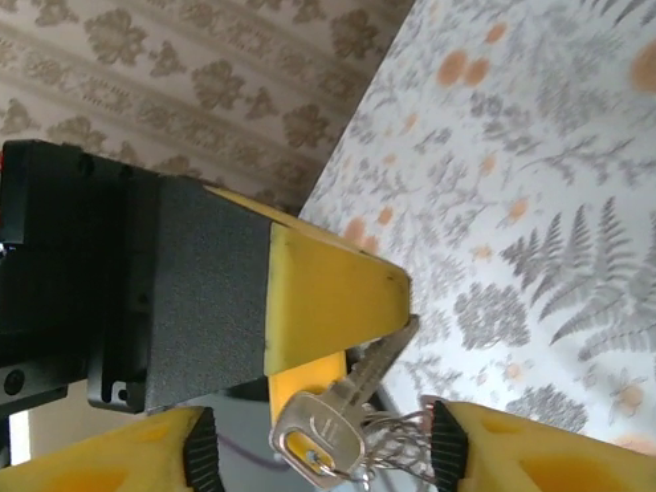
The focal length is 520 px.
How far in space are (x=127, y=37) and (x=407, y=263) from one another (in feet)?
1.412

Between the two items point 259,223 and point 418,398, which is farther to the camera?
point 418,398

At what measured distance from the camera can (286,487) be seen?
21.63 inches

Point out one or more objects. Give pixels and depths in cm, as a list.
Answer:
- silvery key (321,436): 13.6 cm

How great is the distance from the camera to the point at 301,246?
0.120 meters

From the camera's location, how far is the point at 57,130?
2.077 ft

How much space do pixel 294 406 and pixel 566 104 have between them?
13.62 inches

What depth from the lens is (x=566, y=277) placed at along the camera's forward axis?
1.138 ft

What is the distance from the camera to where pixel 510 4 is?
0.471 m

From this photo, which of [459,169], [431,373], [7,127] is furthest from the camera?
[7,127]

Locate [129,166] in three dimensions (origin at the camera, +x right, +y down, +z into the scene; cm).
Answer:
(-5.5, -2.2, 14.1)

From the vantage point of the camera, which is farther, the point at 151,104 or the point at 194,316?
the point at 151,104

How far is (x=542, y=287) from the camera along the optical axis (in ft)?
1.183

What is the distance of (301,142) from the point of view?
0.747 meters

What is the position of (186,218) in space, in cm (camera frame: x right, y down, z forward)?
(-3.5, -0.7, 12.6)

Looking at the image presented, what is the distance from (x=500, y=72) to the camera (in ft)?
1.499

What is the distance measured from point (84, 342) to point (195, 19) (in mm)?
579

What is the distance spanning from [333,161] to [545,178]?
0.338 metres
